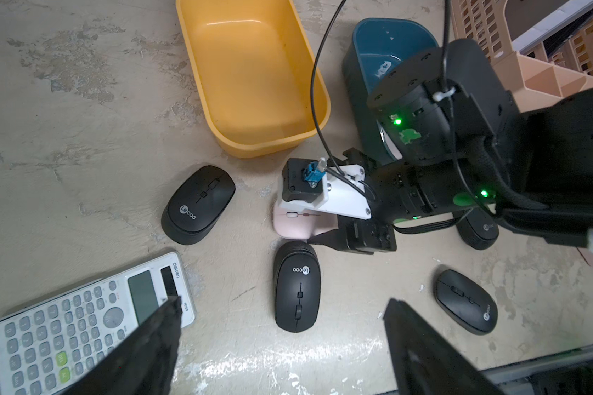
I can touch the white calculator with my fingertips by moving 0.23 m left, 0.15 m down and 0.08 m forward.
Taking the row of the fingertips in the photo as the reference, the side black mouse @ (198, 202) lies above it.
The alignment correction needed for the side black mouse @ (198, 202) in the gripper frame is 0.11 m left and 0.06 m down.
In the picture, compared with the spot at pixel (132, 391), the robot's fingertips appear higher.
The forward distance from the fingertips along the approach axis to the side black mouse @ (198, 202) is 0.18 m.
